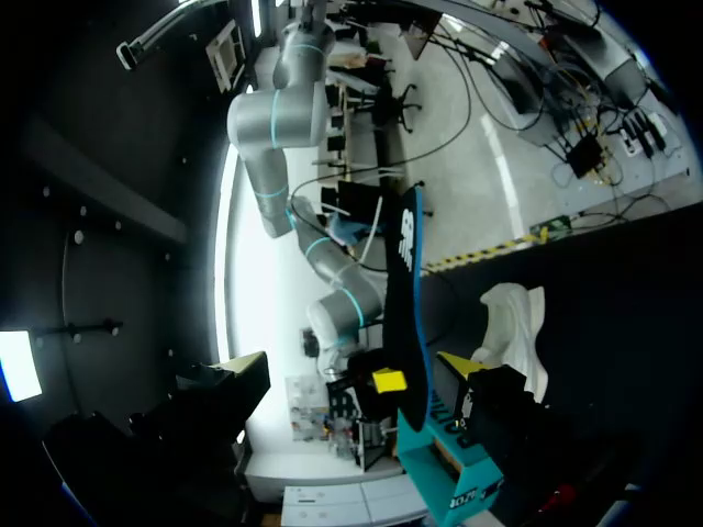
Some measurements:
distance camera the insole at (405,309)
Use cm. No need to be exact.
~21 centimetres
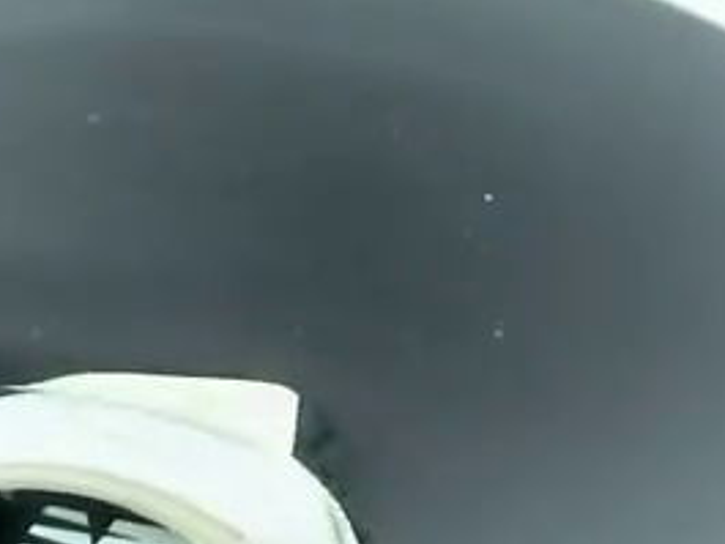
distance camera the point at (471,135)
Use cm. No need to be exact.
~19 centimetres
